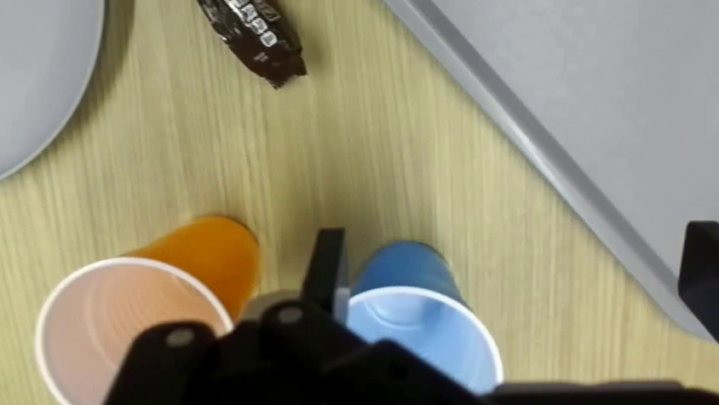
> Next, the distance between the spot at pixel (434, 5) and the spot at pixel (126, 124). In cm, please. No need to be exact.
20 centimetres
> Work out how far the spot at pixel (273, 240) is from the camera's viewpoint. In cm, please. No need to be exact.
40 centimetres
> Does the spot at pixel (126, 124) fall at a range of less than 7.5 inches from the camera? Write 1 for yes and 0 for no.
0
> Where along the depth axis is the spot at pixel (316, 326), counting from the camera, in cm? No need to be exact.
11 centimetres
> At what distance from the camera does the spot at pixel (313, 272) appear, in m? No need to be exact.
0.14 metres
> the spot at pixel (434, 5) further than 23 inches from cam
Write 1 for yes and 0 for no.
0
